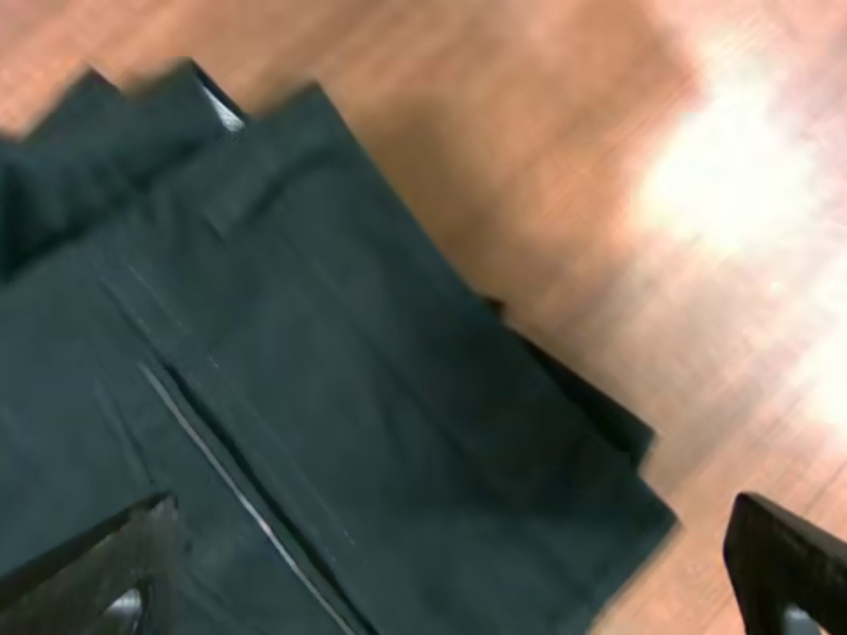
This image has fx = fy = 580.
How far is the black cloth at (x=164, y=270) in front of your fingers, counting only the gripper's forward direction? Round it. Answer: Something like 14 cm.
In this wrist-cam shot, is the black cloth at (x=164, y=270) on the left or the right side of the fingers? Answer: The black cloth at (x=164, y=270)? left.
